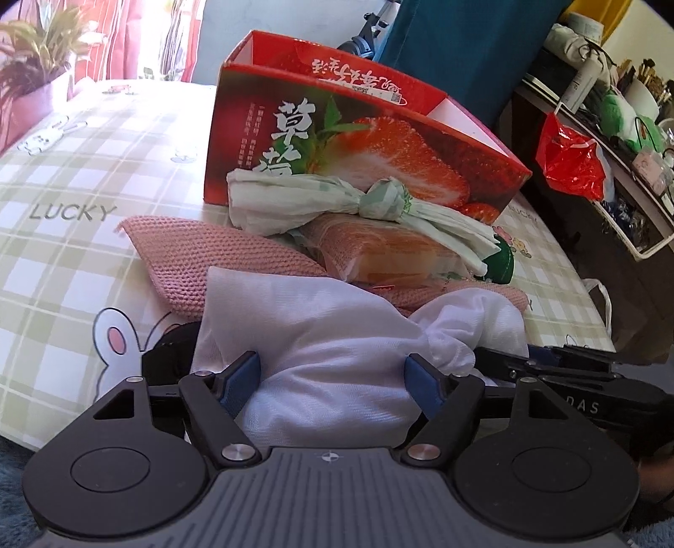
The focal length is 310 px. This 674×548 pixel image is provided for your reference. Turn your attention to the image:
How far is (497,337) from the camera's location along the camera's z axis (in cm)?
19.3

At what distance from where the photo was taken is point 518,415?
0.218ft

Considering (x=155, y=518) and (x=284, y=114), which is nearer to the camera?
(x=155, y=518)

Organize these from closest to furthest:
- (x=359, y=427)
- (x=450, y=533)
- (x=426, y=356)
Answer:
(x=450, y=533) → (x=359, y=427) → (x=426, y=356)

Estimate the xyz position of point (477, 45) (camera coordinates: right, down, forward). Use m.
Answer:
(0.270, -0.439, 0.406)

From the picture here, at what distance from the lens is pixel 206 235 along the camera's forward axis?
205 millimetres

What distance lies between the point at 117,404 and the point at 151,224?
0.158 meters

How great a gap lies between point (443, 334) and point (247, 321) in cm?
10.8

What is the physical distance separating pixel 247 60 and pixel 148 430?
1.152 ft

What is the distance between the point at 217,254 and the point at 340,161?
0.121 meters

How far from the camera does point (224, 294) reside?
5.88 inches

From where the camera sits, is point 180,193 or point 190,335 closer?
point 190,335

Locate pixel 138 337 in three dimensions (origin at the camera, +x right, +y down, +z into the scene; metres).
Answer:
(-0.120, 0.033, 0.168)

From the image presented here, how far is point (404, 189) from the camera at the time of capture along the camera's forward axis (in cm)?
24.7

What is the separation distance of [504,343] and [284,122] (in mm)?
222

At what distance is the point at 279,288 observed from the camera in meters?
0.155

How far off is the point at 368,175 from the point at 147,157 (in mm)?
230

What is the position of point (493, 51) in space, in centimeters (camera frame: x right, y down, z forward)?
(30.1, -43.4, 40.7)

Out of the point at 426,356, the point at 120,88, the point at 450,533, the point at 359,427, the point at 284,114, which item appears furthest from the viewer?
the point at 120,88

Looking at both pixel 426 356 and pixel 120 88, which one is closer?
pixel 426 356

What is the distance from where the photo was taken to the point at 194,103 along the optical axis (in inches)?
15.11

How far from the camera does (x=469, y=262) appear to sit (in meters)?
0.277

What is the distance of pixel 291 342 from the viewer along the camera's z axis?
0.485 feet
